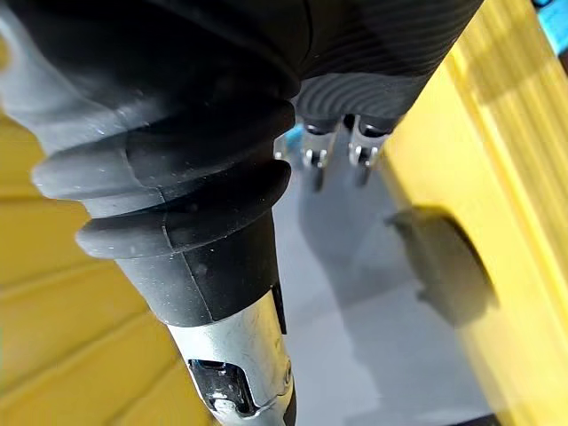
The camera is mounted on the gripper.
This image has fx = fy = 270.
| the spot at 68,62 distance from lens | 1.6 in. |
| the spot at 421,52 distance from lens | 3.1 in. |
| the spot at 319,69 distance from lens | 3.2 in. |
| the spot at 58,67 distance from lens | 1.6 in. |
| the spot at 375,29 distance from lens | 2.7 in. |
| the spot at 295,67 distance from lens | 2.5 in. |
